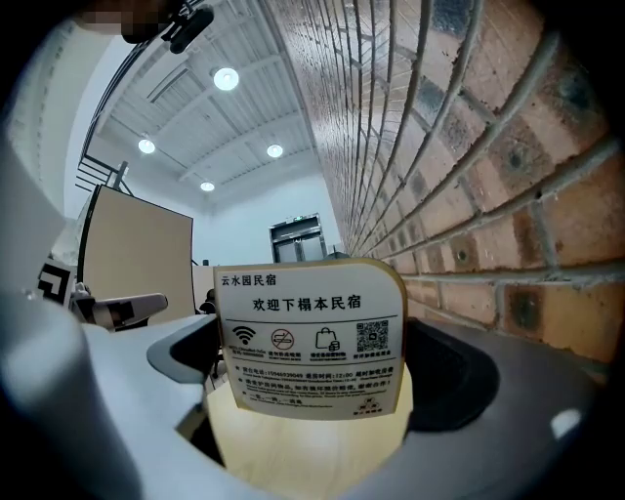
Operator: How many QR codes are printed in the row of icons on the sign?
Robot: Just one
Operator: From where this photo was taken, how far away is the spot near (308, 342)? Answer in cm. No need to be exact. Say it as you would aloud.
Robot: Eight centimetres.
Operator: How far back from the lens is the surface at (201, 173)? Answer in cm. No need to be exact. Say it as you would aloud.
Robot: Four hundred seventy centimetres.
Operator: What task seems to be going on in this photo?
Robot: A gripper seems to be holding or handling a printed sign above a table.
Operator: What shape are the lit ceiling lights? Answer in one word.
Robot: Round
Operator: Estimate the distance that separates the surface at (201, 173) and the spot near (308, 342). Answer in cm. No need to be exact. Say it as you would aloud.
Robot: Seven hundred two centimetres.
